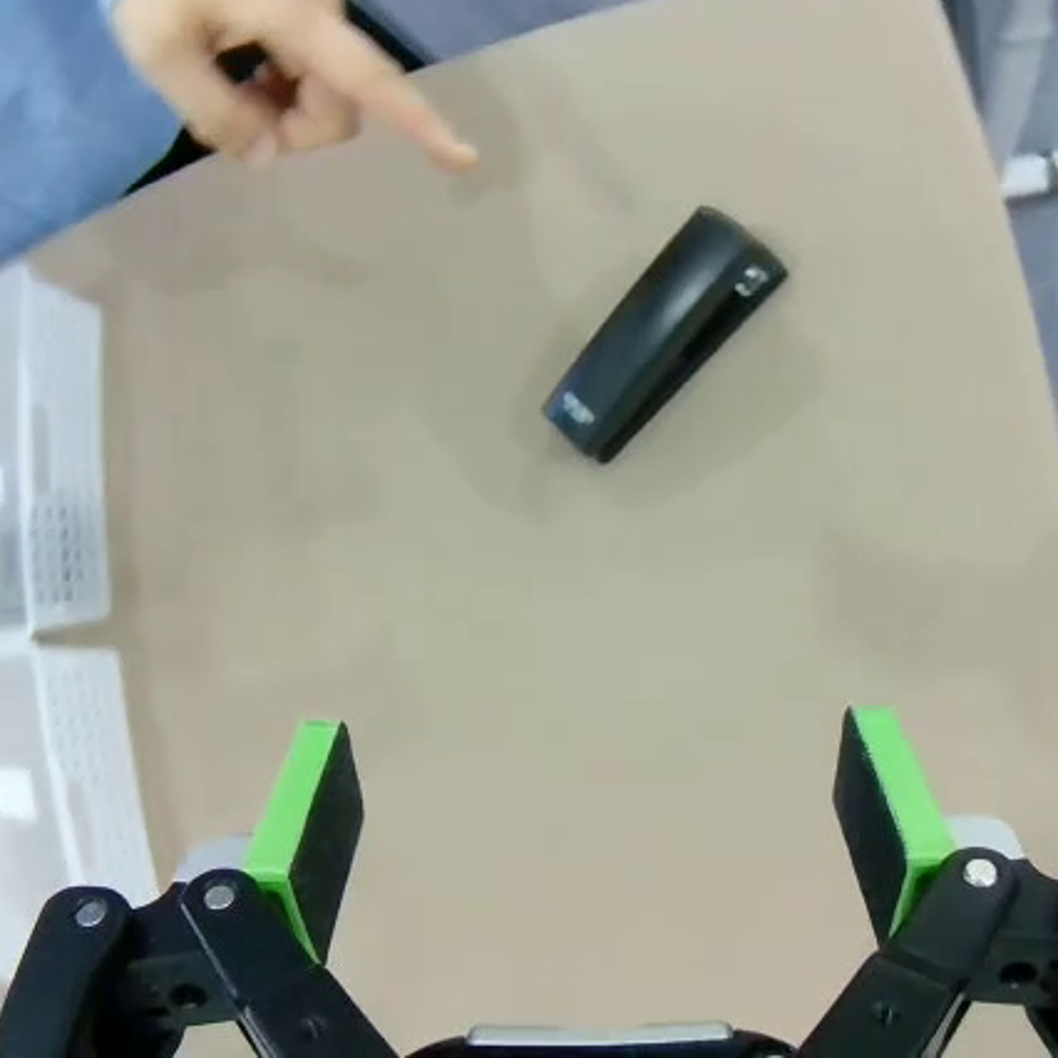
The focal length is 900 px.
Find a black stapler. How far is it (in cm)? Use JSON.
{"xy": [714, 274], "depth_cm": 33.9}
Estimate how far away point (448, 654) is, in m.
0.42
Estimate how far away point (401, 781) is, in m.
0.42
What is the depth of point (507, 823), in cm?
40.5
